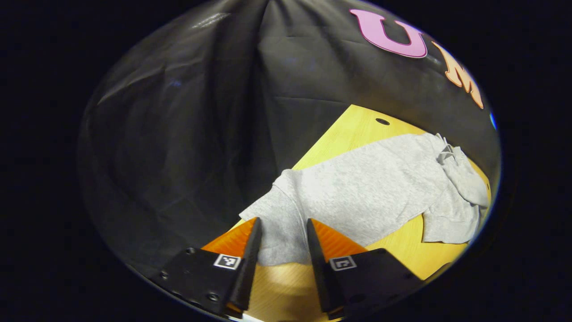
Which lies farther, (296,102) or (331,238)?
(296,102)

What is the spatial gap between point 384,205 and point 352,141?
17.5 centimetres

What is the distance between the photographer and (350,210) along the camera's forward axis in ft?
0.518

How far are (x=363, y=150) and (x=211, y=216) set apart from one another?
57.2 centimetres

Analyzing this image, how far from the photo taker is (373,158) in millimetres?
230

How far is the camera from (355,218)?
0.487ft

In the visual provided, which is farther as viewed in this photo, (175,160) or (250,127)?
(250,127)

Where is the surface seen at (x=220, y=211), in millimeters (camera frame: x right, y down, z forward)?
(-266, 222, 508)

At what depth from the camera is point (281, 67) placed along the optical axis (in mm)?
476

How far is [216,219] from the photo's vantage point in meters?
0.505

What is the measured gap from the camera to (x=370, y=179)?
194mm

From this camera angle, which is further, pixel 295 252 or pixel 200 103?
pixel 200 103

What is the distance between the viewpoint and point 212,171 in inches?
16.70

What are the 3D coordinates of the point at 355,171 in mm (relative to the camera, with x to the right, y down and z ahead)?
(112, 16, 209)

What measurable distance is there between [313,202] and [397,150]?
0.241 m

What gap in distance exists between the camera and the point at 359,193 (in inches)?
6.93

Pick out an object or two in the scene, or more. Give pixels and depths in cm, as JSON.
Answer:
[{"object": "yellow wooden table", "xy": [357, 125], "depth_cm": 34.8}]

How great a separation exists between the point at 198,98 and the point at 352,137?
0.393m
